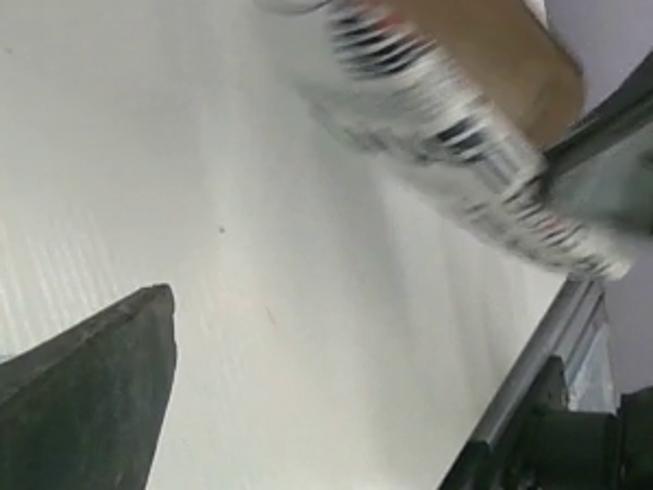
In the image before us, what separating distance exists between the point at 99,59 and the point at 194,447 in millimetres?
140

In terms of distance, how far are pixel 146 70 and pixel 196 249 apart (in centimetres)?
6.7

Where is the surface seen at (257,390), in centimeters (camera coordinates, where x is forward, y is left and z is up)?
(35.3, 2.7, -5.9)

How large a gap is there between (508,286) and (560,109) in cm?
37.2

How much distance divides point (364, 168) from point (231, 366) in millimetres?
142

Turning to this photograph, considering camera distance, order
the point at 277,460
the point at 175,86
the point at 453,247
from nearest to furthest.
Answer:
the point at 175,86
the point at 277,460
the point at 453,247

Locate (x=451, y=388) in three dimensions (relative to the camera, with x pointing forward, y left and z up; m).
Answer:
(0.527, -0.078, -0.089)

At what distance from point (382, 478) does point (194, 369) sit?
6.48 inches

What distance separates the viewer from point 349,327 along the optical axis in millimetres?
419

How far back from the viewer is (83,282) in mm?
276

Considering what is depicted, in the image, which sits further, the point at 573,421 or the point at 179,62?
the point at 573,421

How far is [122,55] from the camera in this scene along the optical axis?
0.955 feet

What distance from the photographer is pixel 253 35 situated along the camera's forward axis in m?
0.356

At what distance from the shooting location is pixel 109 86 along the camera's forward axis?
0.939ft

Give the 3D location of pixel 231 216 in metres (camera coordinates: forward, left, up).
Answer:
(0.341, 0.036, 0.011)

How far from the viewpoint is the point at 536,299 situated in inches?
27.20

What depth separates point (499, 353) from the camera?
606mm

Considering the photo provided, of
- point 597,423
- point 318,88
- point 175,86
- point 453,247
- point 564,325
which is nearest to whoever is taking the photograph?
point 318,88

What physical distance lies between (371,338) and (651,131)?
0.232 m

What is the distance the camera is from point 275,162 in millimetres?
368

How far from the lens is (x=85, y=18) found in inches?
10.96

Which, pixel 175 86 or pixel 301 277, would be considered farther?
pixel 301 277

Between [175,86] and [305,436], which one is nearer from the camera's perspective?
[175,86]
